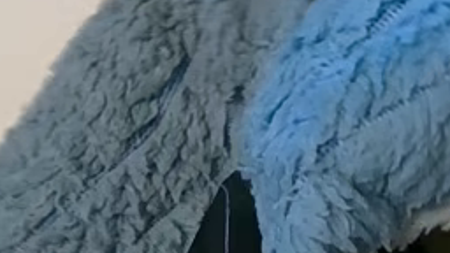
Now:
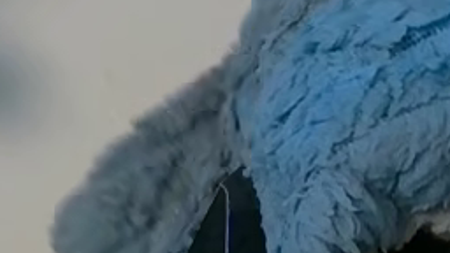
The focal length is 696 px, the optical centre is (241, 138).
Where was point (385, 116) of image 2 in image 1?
moved
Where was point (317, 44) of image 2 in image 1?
moved
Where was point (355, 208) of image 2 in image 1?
moved
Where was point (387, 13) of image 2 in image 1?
moved
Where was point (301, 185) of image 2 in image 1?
moved
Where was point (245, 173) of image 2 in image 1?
on the gripper
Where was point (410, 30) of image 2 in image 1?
moved
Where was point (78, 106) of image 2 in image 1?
out of view
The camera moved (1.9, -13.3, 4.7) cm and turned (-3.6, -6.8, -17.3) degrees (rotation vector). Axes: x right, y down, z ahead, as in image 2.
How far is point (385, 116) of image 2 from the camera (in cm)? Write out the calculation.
Match in image 1: it moved, so can't triangulate
Depth by eye ≈ 10.0 cm
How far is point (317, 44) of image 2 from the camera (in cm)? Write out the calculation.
Match in image 1: it moved, so can't triangulate
Depth by eye ≈ 11.1 cm
